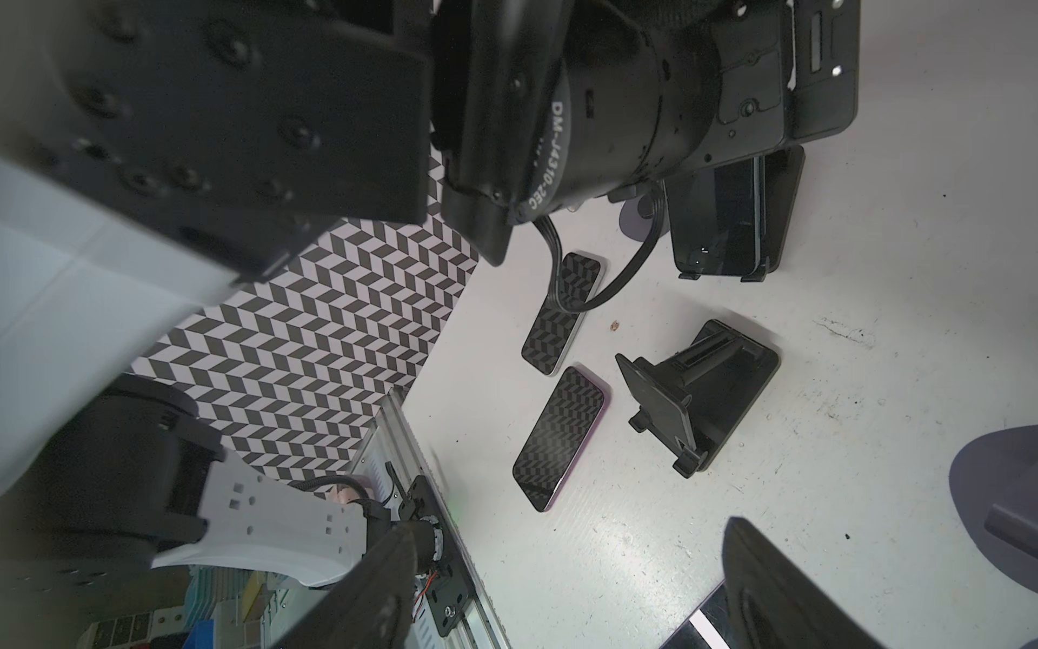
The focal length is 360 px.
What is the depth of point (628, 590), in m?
0.32
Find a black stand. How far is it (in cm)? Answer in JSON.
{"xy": [679, 397], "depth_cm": 24.6}
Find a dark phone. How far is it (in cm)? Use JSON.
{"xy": [545, 458], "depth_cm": 41.0}
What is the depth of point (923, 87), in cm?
28.5
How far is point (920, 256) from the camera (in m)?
0.26
